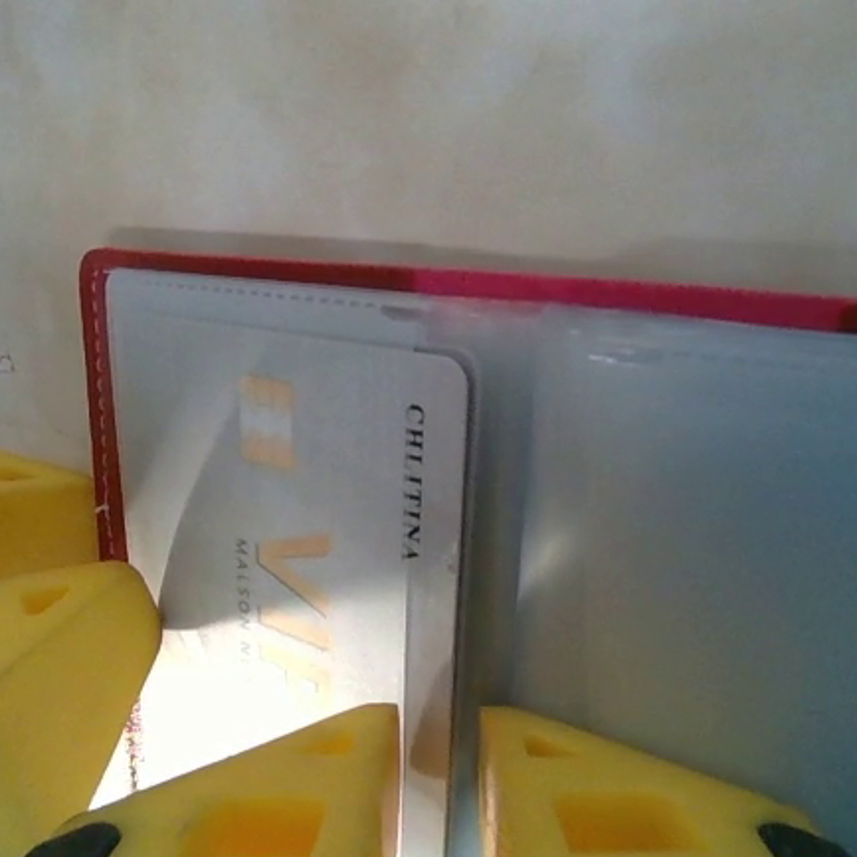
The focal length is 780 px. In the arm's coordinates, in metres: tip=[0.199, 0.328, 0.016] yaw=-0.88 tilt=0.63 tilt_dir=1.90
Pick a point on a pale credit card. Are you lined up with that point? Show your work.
Pale credit card: pixel (319, 481)
Spot straight below the gripper: (442, 743)
Offset right in the picture ~ -0.017 m
Offset up in the picture ~ 0.030 m
Picture right, in the arm's axes = (cos(yaw), sin(yaw)) = (cos(-0.88), sin(-0.88)) = (0.637, -0.771)
Picture up, in the arm's axes = (-sin(yaw), cos(yaw)) = (0.771, 0.637)
Move = offset right * picture right + offset up * picture up = -0.017 * (0.637, -0.771) + 0.030 * (0.771, 0.637) = (0.012, 0.032) m
New position = tip + move = (0.199, 0.328) + (0.012, 0.032) = (0.211, 0.360) m
Distance to move = sqrt(0.012**2 + 0.032**2) = 0.034 m
Lined up (within 0.02 m)? 0.034 >= 0.02, so no
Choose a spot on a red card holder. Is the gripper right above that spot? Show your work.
Red card holder: pixel (596, 287)
Spot straight below the gripper: (442, 743)
Offset right in the picture ~ 0.014 m
Offset up in the picture ~ 0.053 m
Picture right, in the arm's axes = (cos(yaw), sin(yaw)) = (cos(-0.88), sin(-0.88)) = (0.637, -0.771)
Picture up, in the arm's axes = (-sin(yaw), cos(yaw)) = (0.771, 0.637)
Move = offset right * picture right + offset up * picture up = 0.014 * (0.637, -0.771) + 0.053 * (0.771, 0.637) = (0.050, 0.023) m
New position = tip + move = (0.199, 0.328) + (0.050, 0.023) = (0.249, 0.351) m
Distance to move = sqrt(0.050**2 + 0.023**2) = 0.055 m
Lined up (within 0.02 m)? 0.055 >= 0.02, so no
